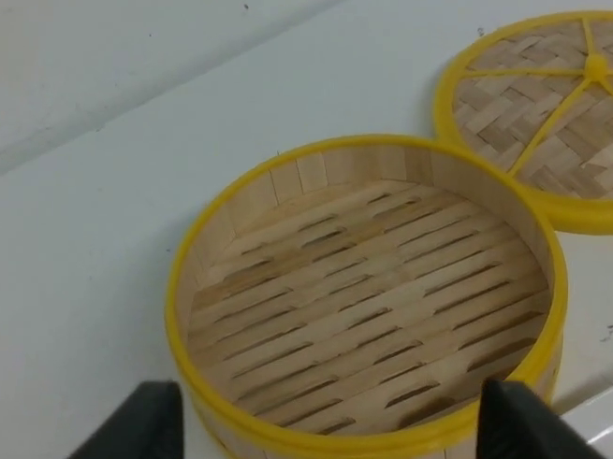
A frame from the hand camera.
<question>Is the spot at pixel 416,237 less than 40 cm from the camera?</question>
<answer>no</answer>
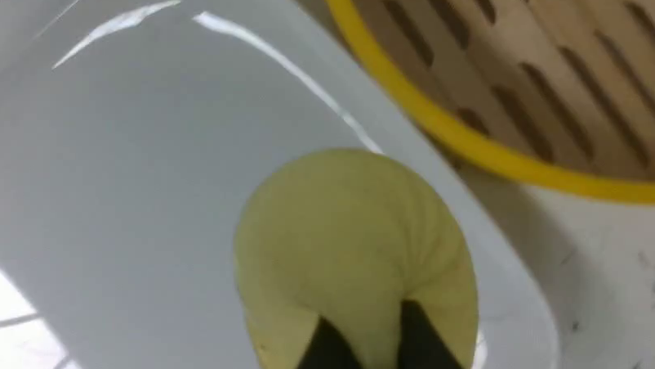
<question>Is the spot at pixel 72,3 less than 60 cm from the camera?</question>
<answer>yes</answer>
